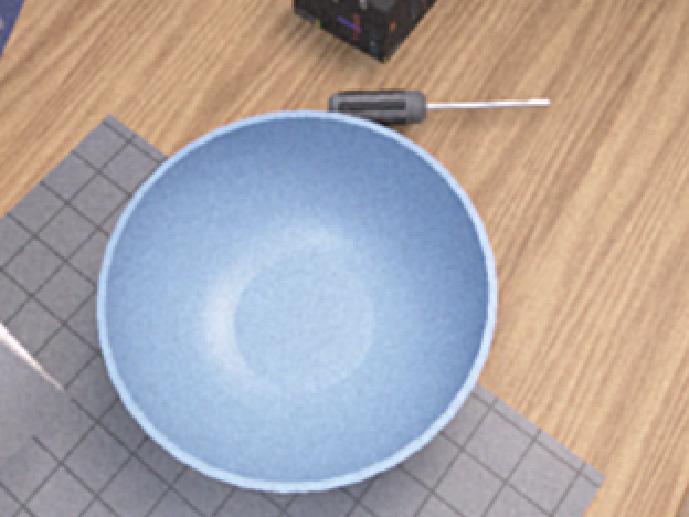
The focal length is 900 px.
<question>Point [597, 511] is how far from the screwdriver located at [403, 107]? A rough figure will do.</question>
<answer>194mm</answer>
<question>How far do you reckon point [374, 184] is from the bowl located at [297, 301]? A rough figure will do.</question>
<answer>62mm</answer>
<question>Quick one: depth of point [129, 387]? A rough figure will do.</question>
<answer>347mm</answer>
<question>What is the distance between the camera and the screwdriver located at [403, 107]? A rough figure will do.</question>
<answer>427mm</answer>
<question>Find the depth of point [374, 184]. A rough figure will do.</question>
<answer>402mm</answer>
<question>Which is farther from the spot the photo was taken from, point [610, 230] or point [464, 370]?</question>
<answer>point [610, 230]</answer>
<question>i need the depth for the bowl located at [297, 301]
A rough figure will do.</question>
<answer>405mm</answer>
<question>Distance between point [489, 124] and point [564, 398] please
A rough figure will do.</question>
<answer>136mm</answer>
